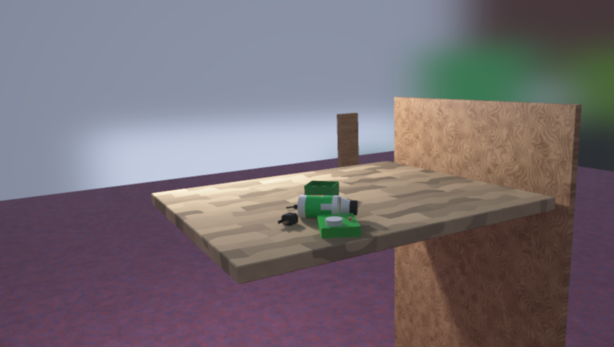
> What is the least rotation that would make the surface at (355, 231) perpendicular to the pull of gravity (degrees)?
90°
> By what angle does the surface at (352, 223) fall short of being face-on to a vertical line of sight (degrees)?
3°
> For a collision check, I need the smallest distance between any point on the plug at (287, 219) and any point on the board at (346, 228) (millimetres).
38 mm
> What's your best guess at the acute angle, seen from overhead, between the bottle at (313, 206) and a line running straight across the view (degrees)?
13°
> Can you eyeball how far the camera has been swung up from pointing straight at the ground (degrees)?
79°
